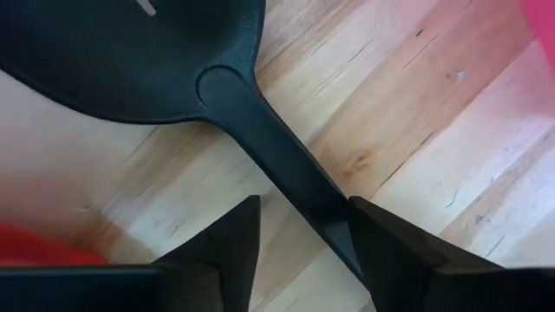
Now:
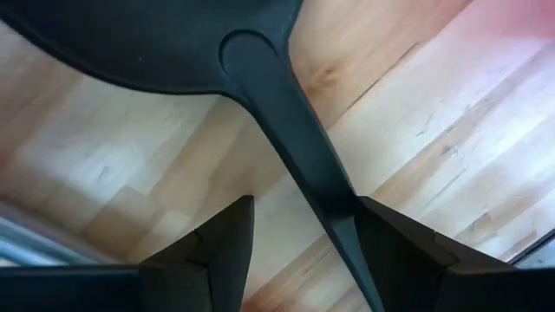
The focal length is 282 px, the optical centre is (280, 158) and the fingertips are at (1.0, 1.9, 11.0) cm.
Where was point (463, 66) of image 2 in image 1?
[479, 146]
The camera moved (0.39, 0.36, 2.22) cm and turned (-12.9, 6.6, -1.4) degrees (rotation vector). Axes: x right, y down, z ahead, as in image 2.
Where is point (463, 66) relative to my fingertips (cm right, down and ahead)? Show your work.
Match in image 1: (479, 146)
Lens distortion: small
Corrected for the turn = (479, 146) rotated by (12.9, -6.6, 1.4) degrees = (440, 88)
Disparity in x = 440 - 463 = -23 px
Pixels from centre = 440 - 280 = 160 px
Depth = (focal length * move right - pixels from centre * move ahead) / disparity = (282 * 0.39 - 160 * 2.22) / (-23) = (109.98 - 355.2) / (-23) = -245.22 / (-23) = 10.7 cm
Right of the camera ≈ 7.1 cm
Down from the camera ≈ -3.6 cm
Offset = (right, down, depth) - fingertips = (7.1, -3.6, 10.7) - (1.0, 1.9, 11.0) = (6.1, -5.5, -0.3) cm
Would closing now pinch that exact spot? no
